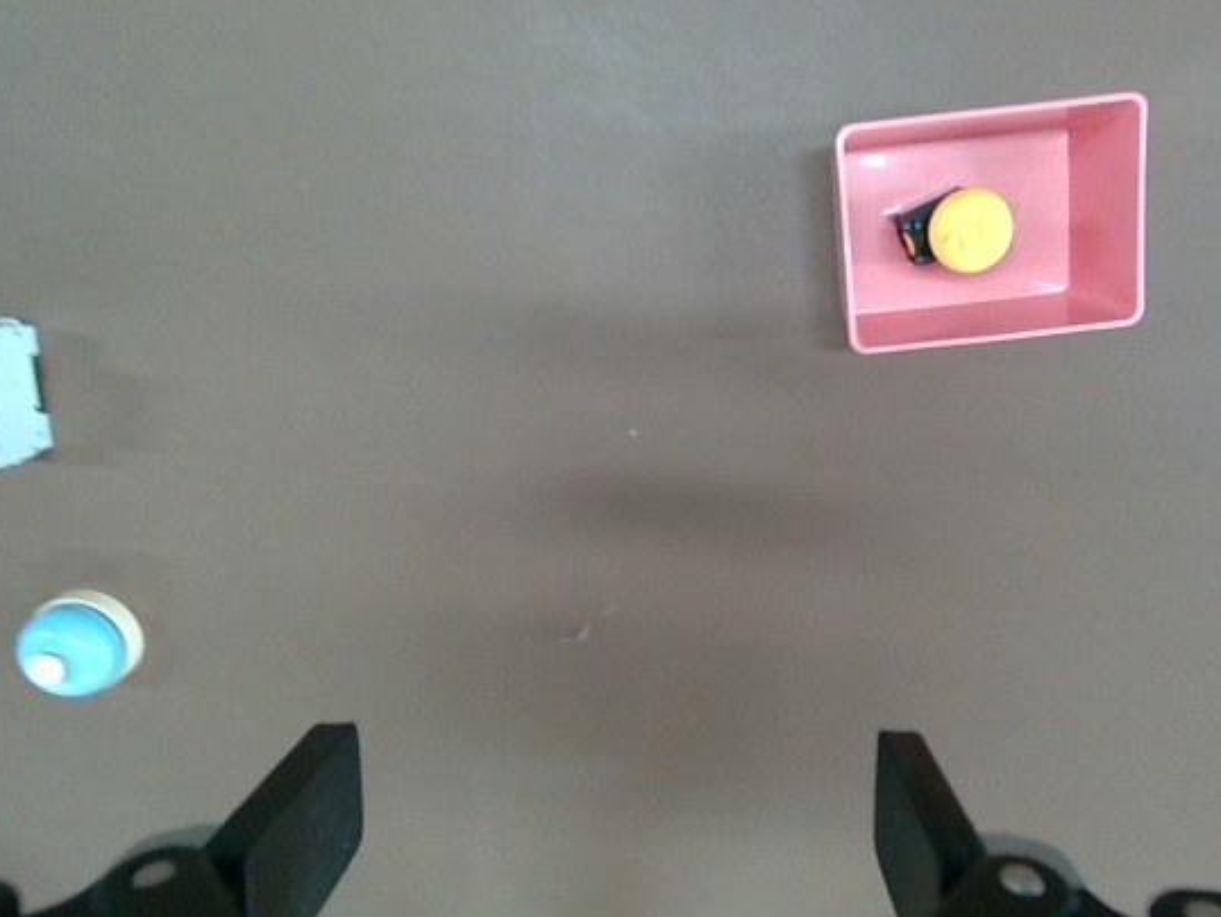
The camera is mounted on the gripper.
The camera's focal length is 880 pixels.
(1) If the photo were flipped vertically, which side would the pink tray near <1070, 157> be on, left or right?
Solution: Right
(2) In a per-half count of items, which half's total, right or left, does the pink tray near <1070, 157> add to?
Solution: Right
